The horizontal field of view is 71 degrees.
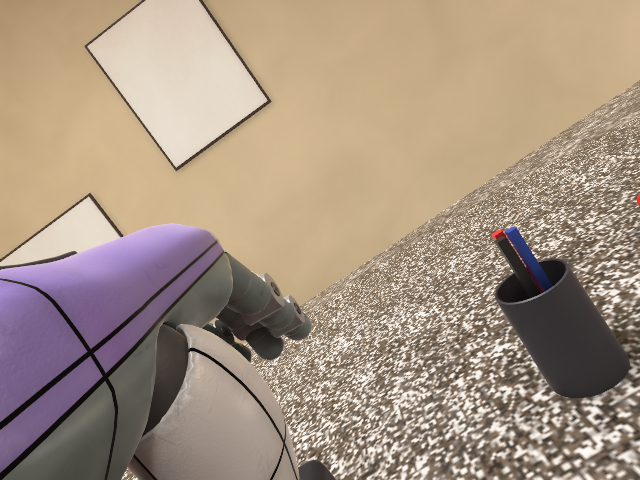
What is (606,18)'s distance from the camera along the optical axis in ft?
5.279

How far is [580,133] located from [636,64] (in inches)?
34.56

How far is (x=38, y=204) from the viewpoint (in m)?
1.747

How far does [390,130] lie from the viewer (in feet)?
5.524

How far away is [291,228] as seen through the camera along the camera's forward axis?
1.751 meters

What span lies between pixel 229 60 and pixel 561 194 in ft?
4.164

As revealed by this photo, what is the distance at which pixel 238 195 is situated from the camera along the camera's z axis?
1.732 m

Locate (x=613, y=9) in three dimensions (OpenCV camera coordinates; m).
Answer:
(1.048, -0.823, 1.604)

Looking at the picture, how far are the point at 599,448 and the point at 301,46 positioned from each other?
5.210ft

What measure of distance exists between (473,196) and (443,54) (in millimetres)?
746

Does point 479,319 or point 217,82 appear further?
point 217,82

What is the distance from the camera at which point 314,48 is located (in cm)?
163.8

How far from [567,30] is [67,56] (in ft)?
5.979

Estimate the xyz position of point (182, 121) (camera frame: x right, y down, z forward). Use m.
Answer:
(-0.513, -0.443, 1.678)

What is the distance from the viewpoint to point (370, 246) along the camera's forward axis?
5.770 ft

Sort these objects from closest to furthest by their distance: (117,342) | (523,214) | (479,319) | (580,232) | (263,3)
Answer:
(117,342) → (479,319) → (580,232) → (523,214) → (263,3)

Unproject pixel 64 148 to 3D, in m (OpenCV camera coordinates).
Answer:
(-0.972, -0.348, 1.710)

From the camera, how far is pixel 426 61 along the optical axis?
64.61 inches

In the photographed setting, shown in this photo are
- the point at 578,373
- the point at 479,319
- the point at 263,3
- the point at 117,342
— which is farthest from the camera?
the point at 263,3

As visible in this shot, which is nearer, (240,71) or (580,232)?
(580,232)

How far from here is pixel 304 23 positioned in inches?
63.95

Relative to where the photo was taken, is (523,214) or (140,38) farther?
(140,38)

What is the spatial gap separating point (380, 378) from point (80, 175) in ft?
5.106
